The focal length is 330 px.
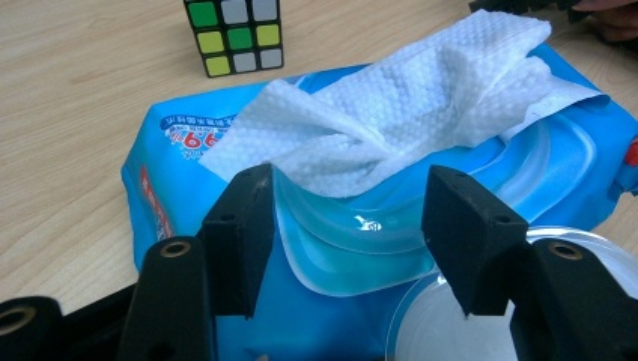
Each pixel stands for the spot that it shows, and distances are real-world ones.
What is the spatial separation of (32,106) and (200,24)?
12.5 centimetres

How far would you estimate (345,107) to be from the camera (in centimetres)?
14.3

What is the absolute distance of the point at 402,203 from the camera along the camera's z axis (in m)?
0.12

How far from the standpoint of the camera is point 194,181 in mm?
119

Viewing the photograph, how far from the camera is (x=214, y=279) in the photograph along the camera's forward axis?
0.237 ft

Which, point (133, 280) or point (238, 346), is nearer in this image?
point (238, 346)

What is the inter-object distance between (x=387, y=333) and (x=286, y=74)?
7.33 inches

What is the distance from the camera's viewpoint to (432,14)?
29.1 cm

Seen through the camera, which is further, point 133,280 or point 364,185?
point 133,280

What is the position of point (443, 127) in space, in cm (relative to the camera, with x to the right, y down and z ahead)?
(5.2, -2.3, 13.8)

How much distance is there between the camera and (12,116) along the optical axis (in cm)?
20.6

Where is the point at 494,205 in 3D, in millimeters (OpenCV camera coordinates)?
(41, 6, 76)

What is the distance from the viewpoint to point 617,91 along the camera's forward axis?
0.818 feet

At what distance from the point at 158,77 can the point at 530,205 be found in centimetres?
23.7

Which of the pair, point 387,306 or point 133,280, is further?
point 133,280

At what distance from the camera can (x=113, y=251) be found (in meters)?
0.17

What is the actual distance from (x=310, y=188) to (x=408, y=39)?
202 millimetres

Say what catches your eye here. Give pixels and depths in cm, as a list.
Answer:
- colourful puzzle cube (236, 35): 21.0 cm
- white wipe (391, 113): 14.1 cm
